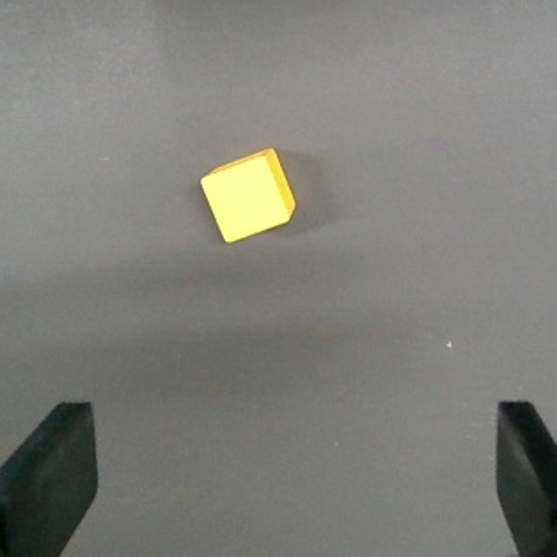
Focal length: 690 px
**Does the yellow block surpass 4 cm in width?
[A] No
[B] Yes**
B

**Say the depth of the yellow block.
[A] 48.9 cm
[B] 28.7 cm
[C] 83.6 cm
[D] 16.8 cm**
A

